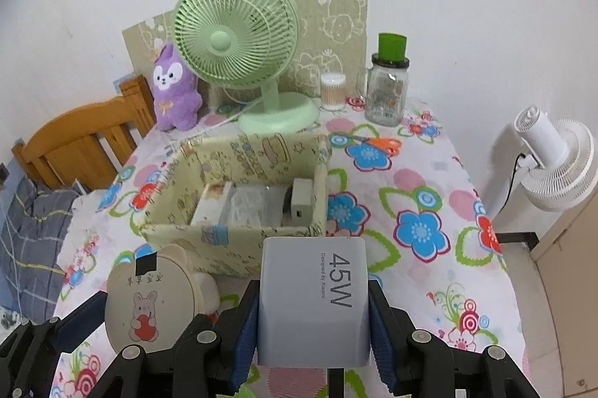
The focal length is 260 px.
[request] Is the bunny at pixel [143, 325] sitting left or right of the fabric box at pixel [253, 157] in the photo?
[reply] left
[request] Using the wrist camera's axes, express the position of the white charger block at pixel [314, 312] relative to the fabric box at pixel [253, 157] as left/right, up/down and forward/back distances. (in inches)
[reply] right: 3.2 in, then down: 4.8 in, then back: 9.5 in
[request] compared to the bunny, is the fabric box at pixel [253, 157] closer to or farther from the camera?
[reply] farther
